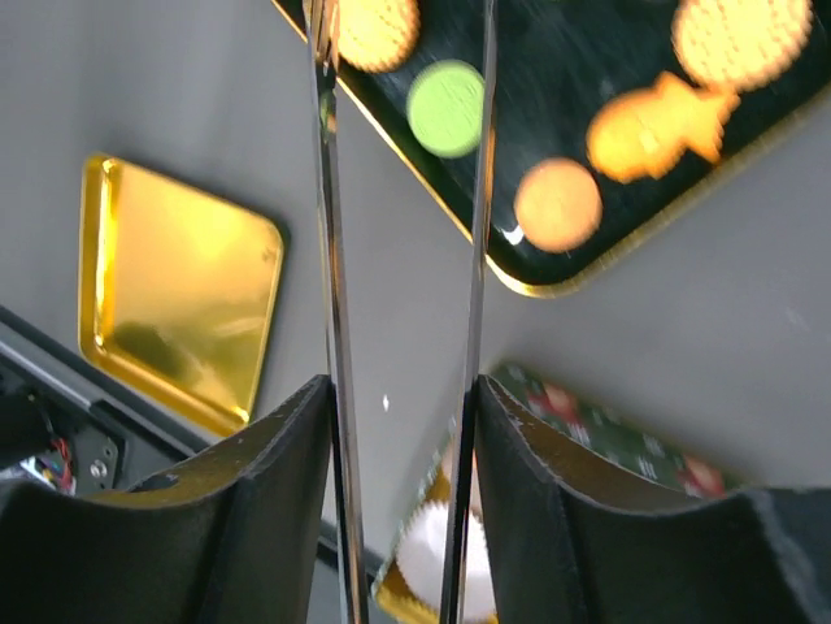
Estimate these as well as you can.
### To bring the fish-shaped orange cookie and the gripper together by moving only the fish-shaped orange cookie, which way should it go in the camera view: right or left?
left

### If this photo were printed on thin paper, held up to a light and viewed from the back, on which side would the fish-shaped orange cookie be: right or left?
left

